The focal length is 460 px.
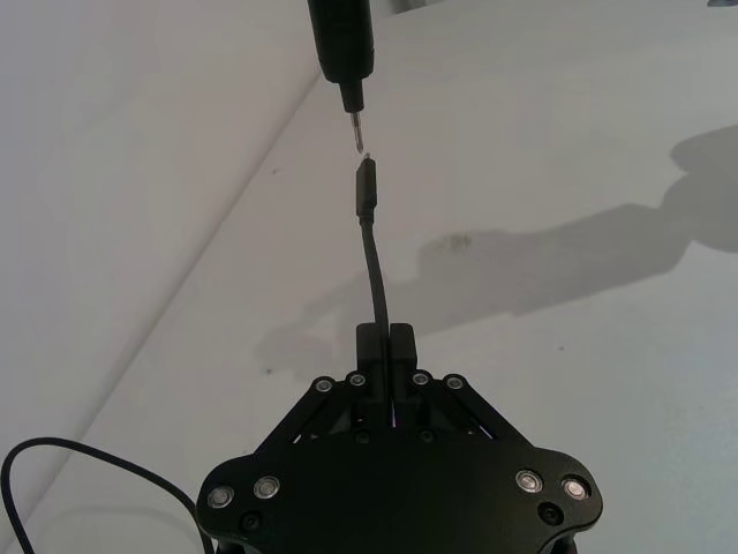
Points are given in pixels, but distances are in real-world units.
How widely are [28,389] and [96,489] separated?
0.10 metres

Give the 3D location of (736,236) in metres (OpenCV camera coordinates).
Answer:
(0.251, -0.029, 0.306)

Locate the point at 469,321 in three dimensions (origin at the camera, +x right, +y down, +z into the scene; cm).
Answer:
(7.1, 2.9, 31.5)

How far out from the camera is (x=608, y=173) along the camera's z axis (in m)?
0.38

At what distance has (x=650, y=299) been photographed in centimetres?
29.0

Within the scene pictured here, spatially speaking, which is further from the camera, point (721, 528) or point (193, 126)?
point (193, 126)

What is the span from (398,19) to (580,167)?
56.6cm

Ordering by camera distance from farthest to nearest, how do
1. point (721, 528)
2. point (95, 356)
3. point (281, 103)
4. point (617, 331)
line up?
1. point (281, 103)
2. point (95, 356)
3. point (617, 331)
4. point (721, 528)

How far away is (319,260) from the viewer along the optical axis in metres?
0.41

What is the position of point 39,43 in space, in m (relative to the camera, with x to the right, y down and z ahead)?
(-0.230, -0.165, 0.315)

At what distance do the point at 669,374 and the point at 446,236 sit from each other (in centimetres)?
18.7

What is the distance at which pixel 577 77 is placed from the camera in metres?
0.50

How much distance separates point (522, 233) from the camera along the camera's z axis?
0.36 meters

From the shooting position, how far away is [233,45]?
0.50 meters

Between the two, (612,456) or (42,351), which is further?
(42,351)

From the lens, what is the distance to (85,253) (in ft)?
1.21

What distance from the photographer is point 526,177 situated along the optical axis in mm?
406

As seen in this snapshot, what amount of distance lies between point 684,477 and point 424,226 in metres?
0.25

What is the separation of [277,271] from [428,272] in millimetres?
141

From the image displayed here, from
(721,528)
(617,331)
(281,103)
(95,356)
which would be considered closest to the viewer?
(721,528)

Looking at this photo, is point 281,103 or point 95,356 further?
point 281,103

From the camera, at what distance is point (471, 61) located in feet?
1.98

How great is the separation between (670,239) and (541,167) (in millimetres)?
130
